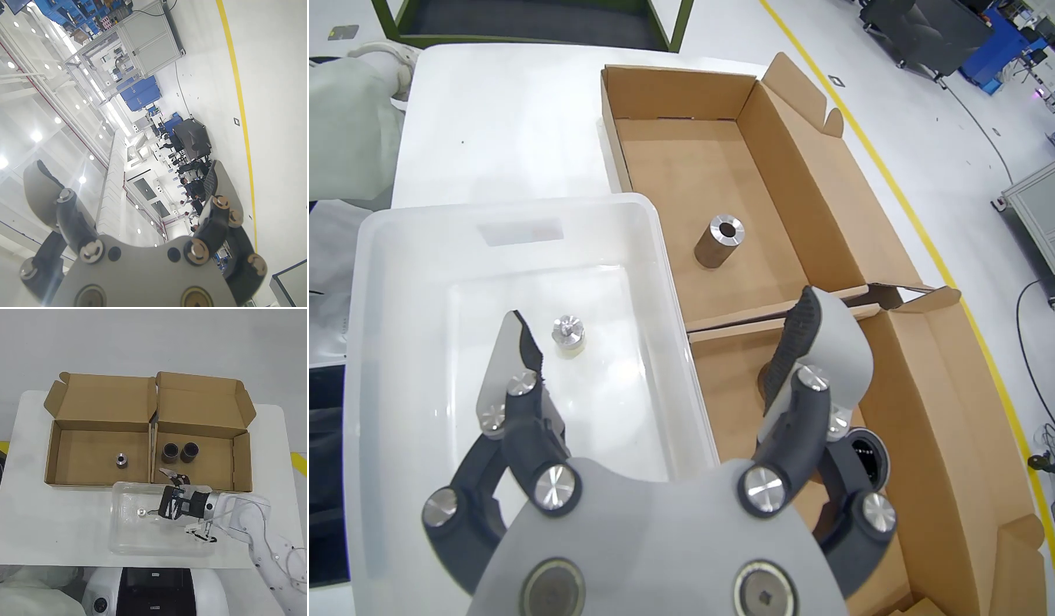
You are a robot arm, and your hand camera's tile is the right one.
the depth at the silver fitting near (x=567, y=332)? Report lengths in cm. 21.7
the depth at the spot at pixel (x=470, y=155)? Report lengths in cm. 31.1
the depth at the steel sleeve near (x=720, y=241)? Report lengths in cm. 27.8
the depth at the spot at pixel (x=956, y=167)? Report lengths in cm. 196.0
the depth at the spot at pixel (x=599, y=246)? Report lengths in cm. 26.6
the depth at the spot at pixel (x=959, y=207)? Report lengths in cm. 173.2
